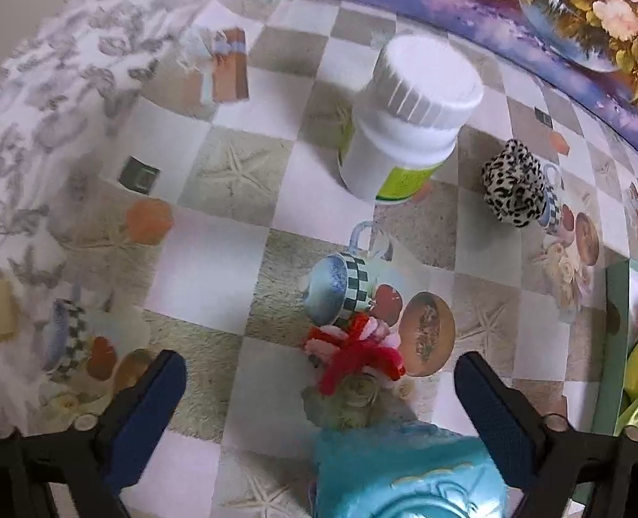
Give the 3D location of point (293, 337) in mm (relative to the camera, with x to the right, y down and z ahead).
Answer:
(-15, 46, 185)

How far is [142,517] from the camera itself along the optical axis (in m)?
0.14

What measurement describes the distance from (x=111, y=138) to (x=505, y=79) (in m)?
0.39

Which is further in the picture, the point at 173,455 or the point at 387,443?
the point at 173,455

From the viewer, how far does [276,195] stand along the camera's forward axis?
207 mm

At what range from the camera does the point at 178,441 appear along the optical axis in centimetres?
15.7

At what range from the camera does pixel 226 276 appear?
188 millimetres

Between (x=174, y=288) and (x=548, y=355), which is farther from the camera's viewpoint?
(x=548, y=355)

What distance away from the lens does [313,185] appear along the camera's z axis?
212 millimetres

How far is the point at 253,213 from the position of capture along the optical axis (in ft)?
0.66

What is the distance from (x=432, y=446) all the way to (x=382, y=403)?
0.08 metres

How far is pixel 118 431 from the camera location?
6.3 cm

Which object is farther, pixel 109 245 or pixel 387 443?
pixel 109 245

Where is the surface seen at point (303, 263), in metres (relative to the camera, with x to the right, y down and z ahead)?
(-0.009, 0.003, 0.198)

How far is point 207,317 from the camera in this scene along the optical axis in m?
0.18

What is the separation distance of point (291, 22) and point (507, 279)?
0.30m

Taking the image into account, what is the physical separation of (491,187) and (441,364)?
0.12m
